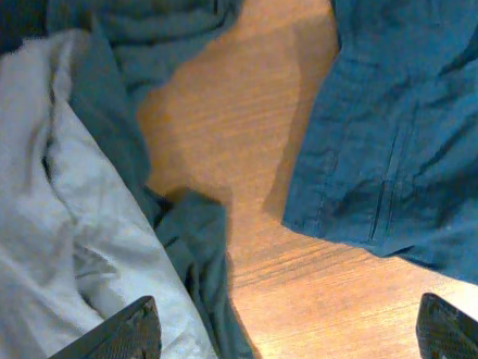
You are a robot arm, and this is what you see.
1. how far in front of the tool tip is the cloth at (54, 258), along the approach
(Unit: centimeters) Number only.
17.8
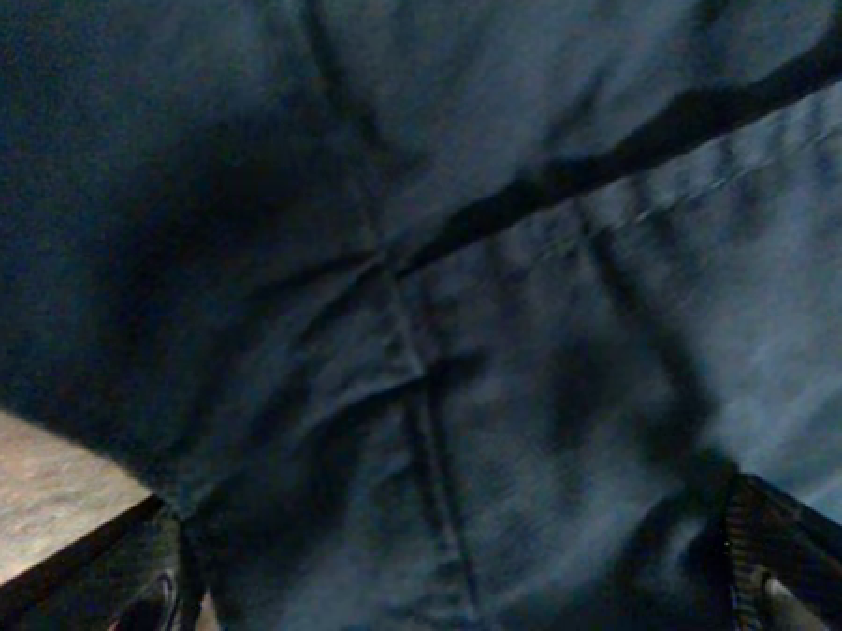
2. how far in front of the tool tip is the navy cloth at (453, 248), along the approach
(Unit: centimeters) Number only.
1.4
